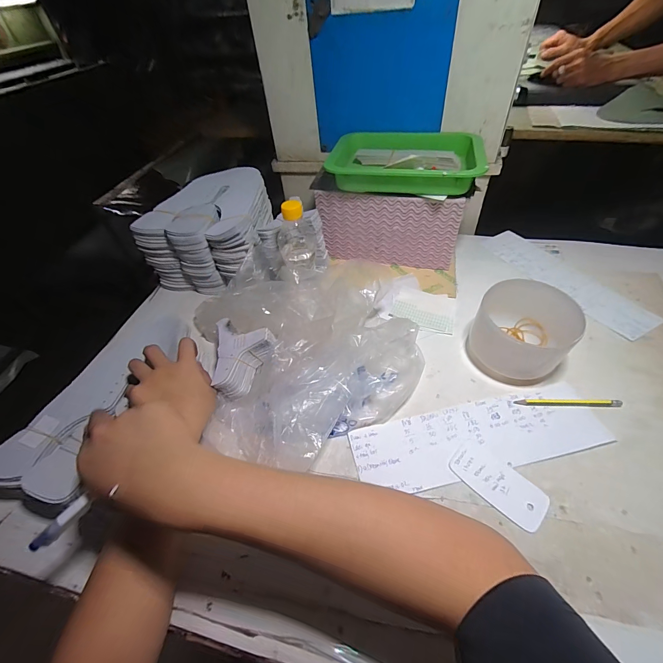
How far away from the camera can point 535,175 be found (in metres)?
1.197

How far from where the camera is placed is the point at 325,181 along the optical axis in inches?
23.55

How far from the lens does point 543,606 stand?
19.1cm

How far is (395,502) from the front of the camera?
23.1 cm

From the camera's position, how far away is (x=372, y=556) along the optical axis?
0.216m

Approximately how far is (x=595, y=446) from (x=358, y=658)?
1.154ft

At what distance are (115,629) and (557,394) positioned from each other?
54.6 cm

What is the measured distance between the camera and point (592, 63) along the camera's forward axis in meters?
0.776

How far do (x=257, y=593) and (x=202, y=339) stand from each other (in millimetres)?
379

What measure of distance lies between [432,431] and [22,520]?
0.501 m

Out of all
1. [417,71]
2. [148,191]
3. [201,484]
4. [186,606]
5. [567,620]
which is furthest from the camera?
[148,191]

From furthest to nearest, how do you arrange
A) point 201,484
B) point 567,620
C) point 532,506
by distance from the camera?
point 532,506 > point 201,484 > point 567,620

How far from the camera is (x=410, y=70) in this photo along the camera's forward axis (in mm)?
579

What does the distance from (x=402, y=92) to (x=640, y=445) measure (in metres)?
0.665

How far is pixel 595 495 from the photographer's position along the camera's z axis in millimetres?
366

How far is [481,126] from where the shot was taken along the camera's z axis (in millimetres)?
607

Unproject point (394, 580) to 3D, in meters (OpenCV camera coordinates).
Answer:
(0.041, 0.161, 0.212)

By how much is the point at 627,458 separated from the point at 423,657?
0.323 meters

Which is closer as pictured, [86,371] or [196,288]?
[86,371]

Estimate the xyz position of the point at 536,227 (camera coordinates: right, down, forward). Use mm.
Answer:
(802, -410, 1279)

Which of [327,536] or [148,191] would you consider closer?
[327,536]

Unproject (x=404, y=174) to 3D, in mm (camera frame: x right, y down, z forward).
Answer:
(115, -248, 514)
